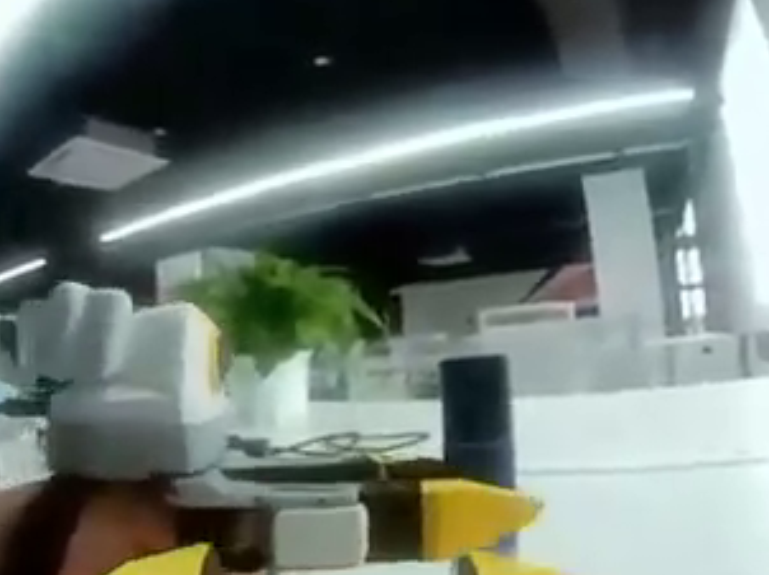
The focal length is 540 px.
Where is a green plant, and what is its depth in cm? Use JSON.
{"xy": [276, 306], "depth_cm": 91.5}
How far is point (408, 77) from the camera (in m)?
3.306
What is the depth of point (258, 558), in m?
0.173
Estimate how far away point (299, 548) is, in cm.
17.3
